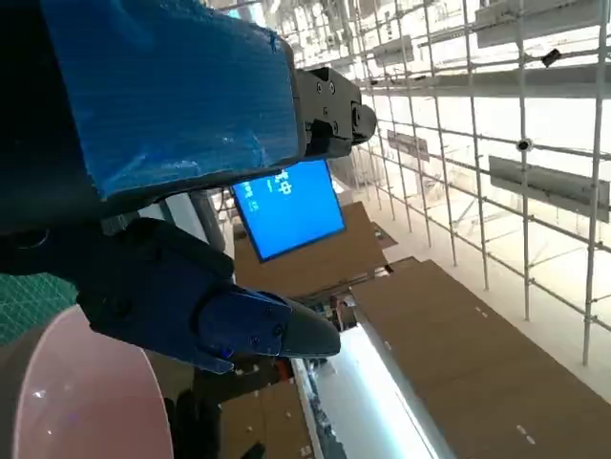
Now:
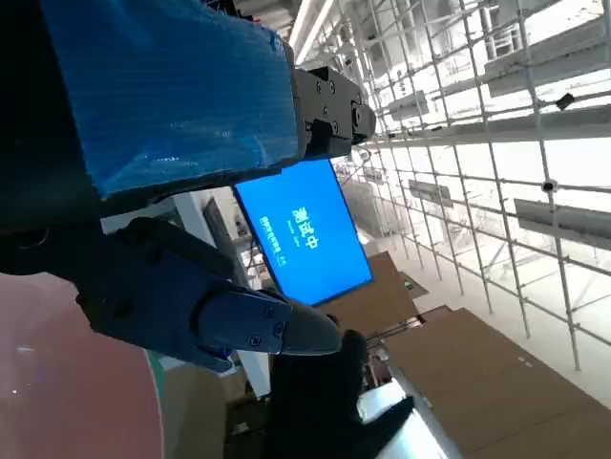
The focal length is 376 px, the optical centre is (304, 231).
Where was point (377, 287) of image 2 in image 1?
[348, 236]
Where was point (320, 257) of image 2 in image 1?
[294, 205]
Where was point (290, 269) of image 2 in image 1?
[263, 216]
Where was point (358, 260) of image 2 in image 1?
[331, 209]
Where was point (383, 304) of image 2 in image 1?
[353, 253]
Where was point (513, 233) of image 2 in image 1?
[484, 190]
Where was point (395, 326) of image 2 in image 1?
[363, 275]
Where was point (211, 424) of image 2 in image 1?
[181, 362]
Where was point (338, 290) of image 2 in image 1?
[310, 238]
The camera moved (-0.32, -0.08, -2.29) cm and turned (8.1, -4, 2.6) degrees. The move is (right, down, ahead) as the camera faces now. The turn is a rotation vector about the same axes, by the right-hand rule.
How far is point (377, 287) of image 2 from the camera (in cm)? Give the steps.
In image 1: (348, 236)
Lens distortion: small
Without the rotation = (348, 236) rotated by (-8.1, 4, -2.6) degrees = (377, 287)
Shift in x = 377 - 377 = 0 px, too small to triangulate
Depth by eye: about 349.6 cm
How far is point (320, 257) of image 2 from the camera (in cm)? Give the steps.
In image 1: (294, 205)
Lens distortion: small
Without the rotation = (294, 205) rotated by (-8.1, 4, -2.6) degrees = (320, 258)
Shift in y = 258 - 257 = 1 px, too small to triangulate
Depth by eye: about 128.1 cm
